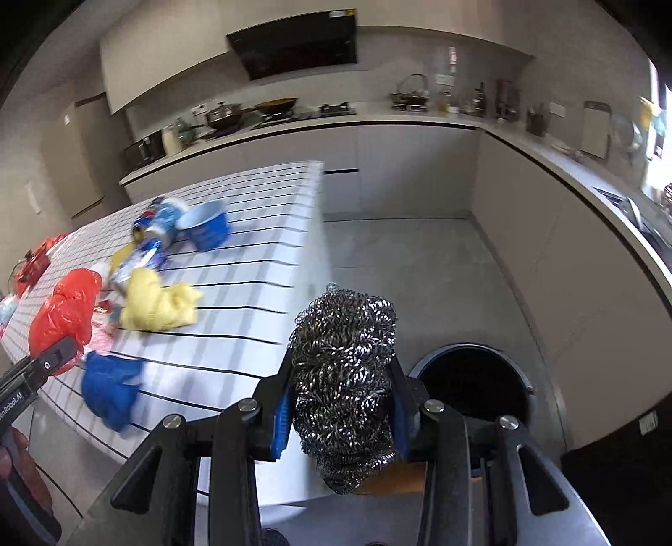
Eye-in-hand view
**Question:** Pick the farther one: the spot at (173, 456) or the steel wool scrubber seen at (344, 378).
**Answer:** steel wool scrubber seen at (344, 378)

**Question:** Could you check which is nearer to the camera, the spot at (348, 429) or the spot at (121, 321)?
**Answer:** spot at (348, 429)

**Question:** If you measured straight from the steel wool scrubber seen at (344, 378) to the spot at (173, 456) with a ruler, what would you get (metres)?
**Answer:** 0.060

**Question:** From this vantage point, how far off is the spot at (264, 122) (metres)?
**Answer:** 1.525

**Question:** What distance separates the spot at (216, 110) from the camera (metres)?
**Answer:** 1.448

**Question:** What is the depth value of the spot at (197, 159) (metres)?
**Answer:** 1.489

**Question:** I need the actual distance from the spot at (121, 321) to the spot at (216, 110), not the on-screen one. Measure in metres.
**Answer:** 1.973

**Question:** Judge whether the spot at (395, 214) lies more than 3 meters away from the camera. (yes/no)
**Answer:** no

